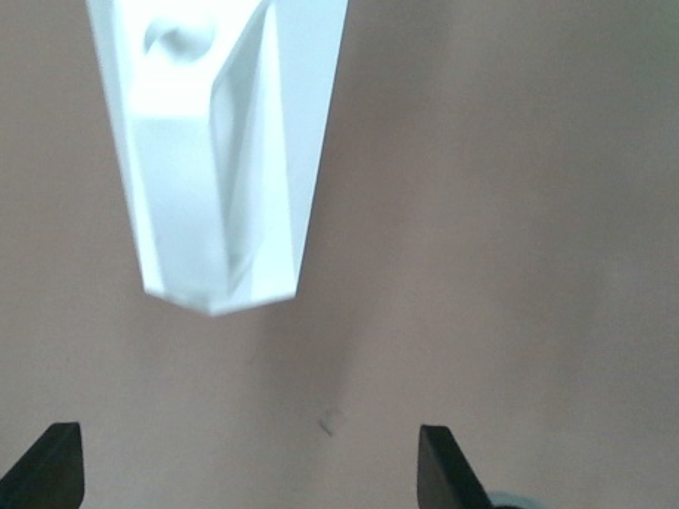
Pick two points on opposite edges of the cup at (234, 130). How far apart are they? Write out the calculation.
Actual size ≈ 9.7 cm
Edges: (117, 153), (327, 112)
Apparent size = √((327 − 117)² + (153 − 112)²) = 214 px
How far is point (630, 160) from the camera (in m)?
0.56
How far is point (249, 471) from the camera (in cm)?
56.5
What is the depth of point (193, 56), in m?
0.23
